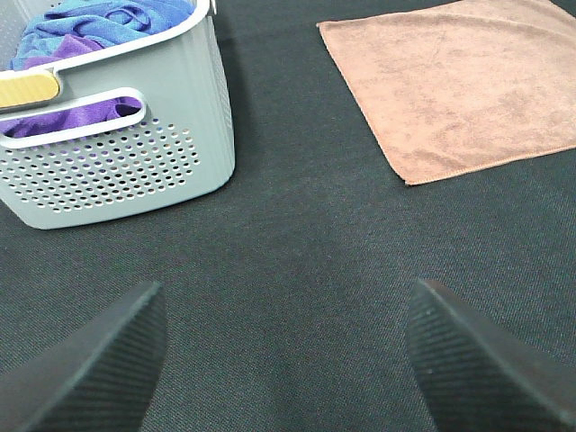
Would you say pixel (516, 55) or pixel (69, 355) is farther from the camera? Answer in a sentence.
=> Pixel (516, 55) is further.
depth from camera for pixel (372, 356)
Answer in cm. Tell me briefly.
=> 35.7 centimeters.
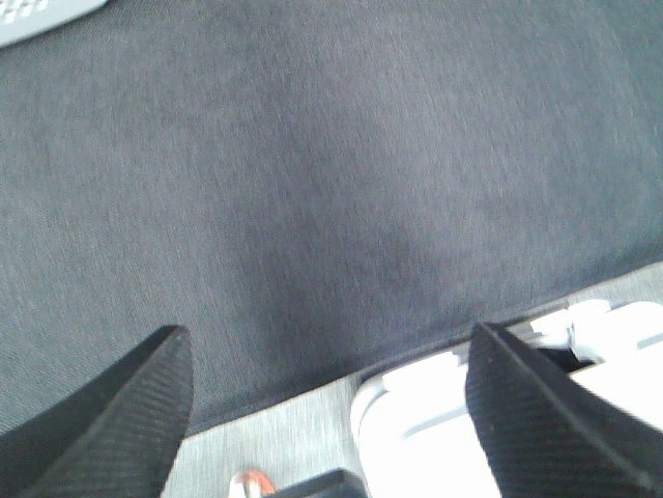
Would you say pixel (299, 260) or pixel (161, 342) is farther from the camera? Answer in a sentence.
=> Pixel (299, 260) is further.
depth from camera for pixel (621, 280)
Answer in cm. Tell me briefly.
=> 35.3 centimeters.
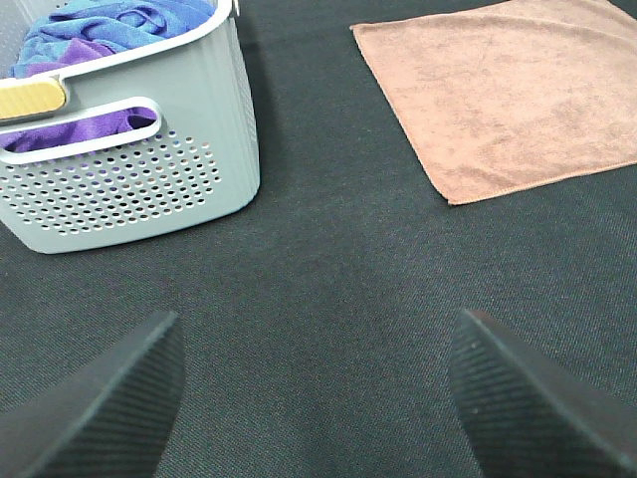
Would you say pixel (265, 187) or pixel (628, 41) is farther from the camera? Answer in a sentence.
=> Pixel (628, 41) is further.
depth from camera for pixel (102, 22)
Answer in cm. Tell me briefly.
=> 52.5 centimeters.
